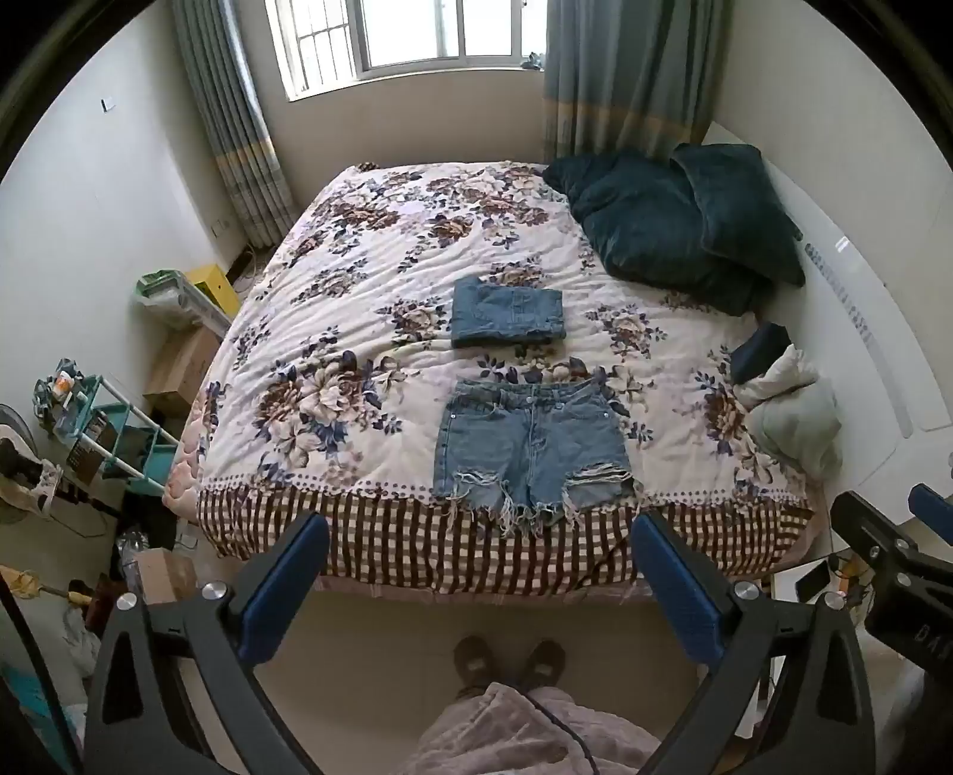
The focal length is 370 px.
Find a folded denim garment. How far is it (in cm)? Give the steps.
Pixel: (507, 313)
Opposite edges: (450, 313), (562, 307)
Size in pixels = √((562 − 450)² + (313 − 307)²) = 112 px
Actual size ≈ 29.7 cm
Depth = focal length × actual size / size in pixels = 370 × 29.7 / 112 = 98.1 cm
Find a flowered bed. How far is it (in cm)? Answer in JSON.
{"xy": [334, 370], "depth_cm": 88.1}
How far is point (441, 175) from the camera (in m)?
1.420
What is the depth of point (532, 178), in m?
1.366
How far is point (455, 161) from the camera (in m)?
1.688
